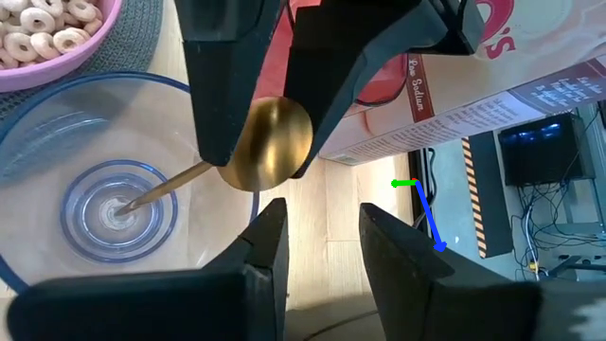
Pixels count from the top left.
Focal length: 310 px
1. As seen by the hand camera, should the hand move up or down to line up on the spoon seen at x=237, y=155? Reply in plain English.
In the picture, up.
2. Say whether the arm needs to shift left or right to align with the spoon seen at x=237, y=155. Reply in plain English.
Left, no doubt.
